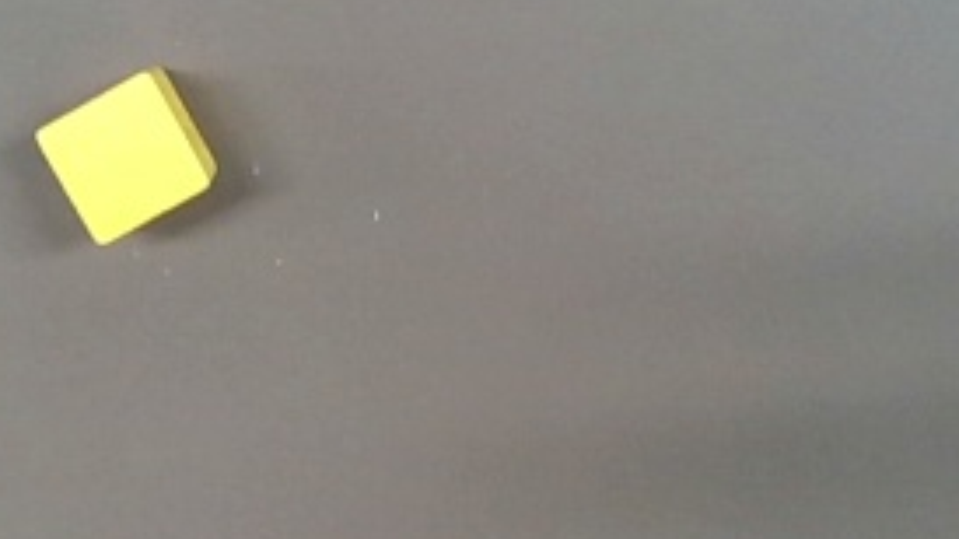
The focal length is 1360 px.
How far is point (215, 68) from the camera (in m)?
0.545
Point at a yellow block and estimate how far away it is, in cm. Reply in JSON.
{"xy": [127, 155], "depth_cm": 50.0}
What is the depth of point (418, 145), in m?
0.551
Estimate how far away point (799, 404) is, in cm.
57.1
